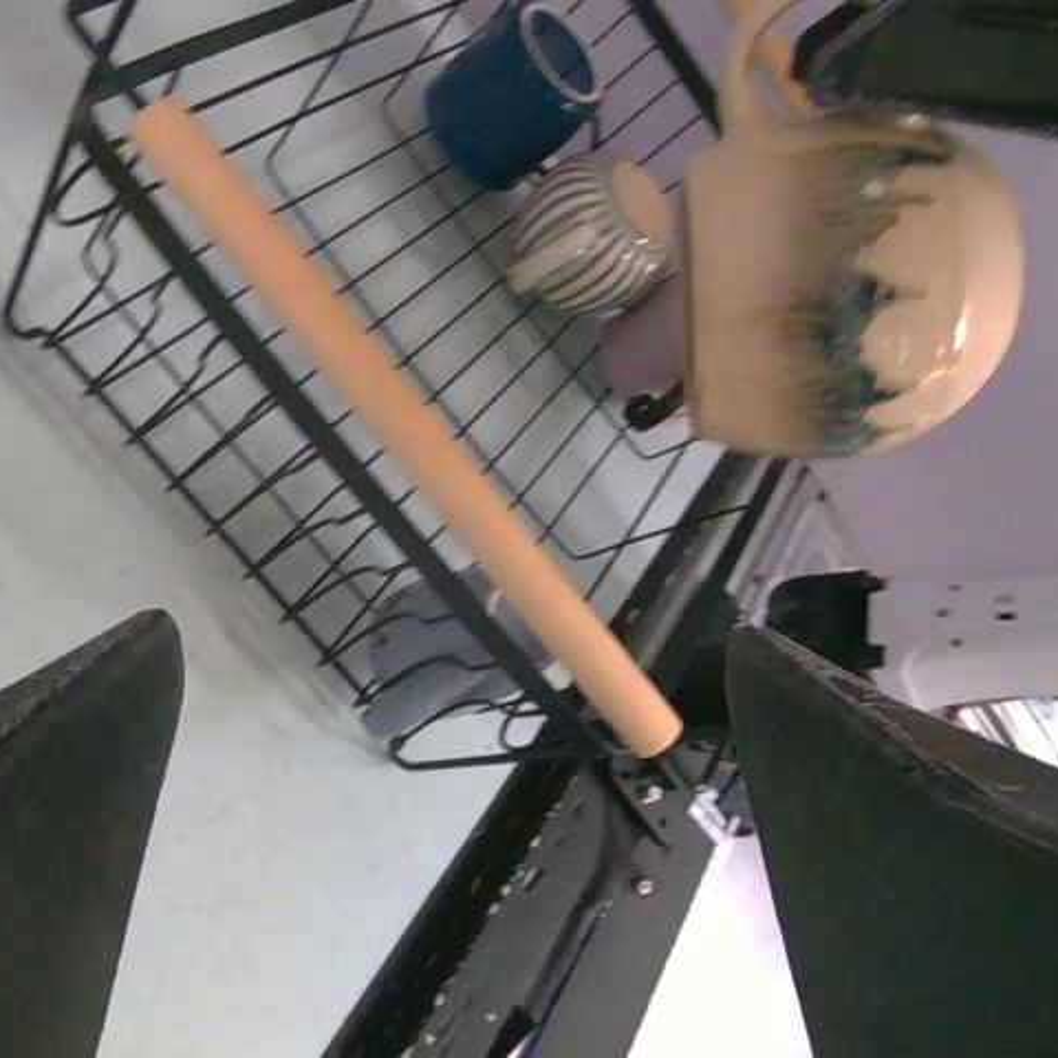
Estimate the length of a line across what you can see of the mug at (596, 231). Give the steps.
Physical span ~ 9.6 cm
Edges: (570, 311), (619, 162)
Span in pixels = sqrt((619 - 570)**2 + (311 - 162)**2) = 157 px
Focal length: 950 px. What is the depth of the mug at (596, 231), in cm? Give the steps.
Depth = focal length * physical span / span in pixels = 950 * 9.6 / 157 = 58.1 cm
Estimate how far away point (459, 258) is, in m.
0.630
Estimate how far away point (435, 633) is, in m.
0.418
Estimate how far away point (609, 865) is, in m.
0.546
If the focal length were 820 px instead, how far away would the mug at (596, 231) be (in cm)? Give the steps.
Depth = focal length * physical span / span in pixels = 820 * 9.6 / 157 = 50.1 cm
